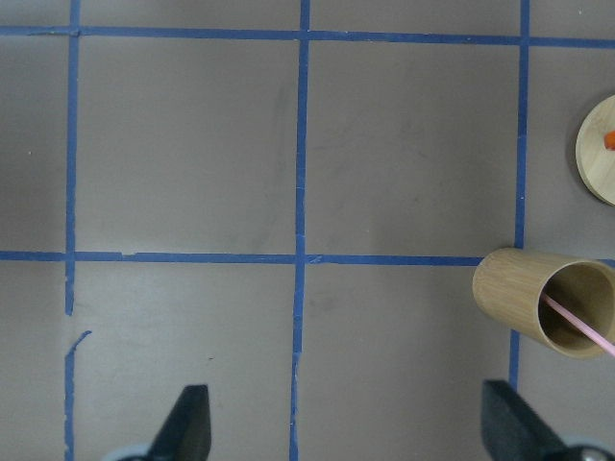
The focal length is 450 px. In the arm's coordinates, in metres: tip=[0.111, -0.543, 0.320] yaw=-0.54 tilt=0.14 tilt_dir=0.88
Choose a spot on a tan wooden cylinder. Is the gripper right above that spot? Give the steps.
Tan wooden cylinder: at (511, 278)
Where the gripper would land: (315, 292)
Gap right in the picture ~ 0.174 m
Gap up in the picture ~ 0.018 m
Picture right, in the arm's axes = (cos(yaw), sin(yaw)) = (cos(-0.54), sin(-0.54)) = (0.858, -0.514)
Picture up, in the arm's axes = (-sin(yaw), cos(yaw)) = (0.514, 0.858)
Move = gap right * picture right + gap up * picture up = 0.174 * (0.858, -0.514) + 0.018 * (0.514, 0.858) = (0.159, -0.074) m
Goal = tip + move = (0.111, -0.543) + (0.159, -0.074) = (0.270, -0.617) m
Distance to move = sqrt(0.159**2 + (-0.074)**2) = 0.175 m
Lined up (within 0.02 m)? 0.175 >= 0.02, so no
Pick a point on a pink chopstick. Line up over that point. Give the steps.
Pink chopstick: at (553, 304)
Where the gripper would land: (315, 292)
Gap right in the picture ~ 0.212 m
Gap up in the picture ~ -0.006 m
Picture right, in the arm's axes = (cos(yaw), sin(yaw)) = (cos(-0.54), sin(-0.54)) = (0.858, -0.514)
Picture up, in the arm's axes = (-sin(yaw), cos(yaw)) = (0.514, 0.858)
Move = gap right * picture right + gap up * picture up = 0.212 * (0.858, -0.514) + (-0.006) * (0.514, 0.858) = (0.179, -0.114) m
Goal = tip + move = (0.111, -0.543) + (0.179, -0.114) = (0.290, -0.657) m
Distance to move = sqrt(0.179**2 + (-0.114)**2) = 0.212 m
Lined up already (within 0.02 m)? 0.212 >= 0.02, so no
